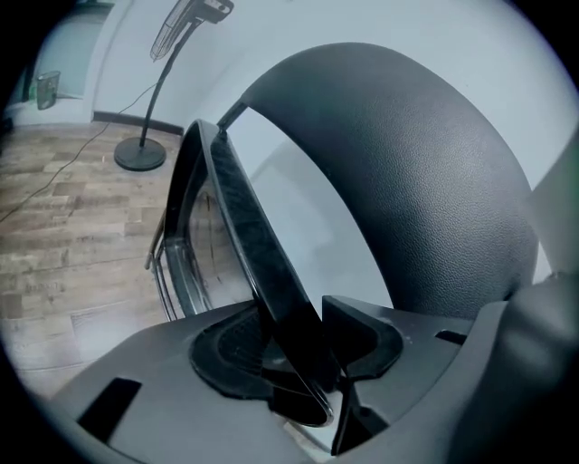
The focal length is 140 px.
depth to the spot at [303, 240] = 29.6 cm
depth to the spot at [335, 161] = 19.9 cm
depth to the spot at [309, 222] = 28.5 cm
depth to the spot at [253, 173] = 37.4 cm
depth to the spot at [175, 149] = 89.2 cm
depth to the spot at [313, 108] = 20.0 cm
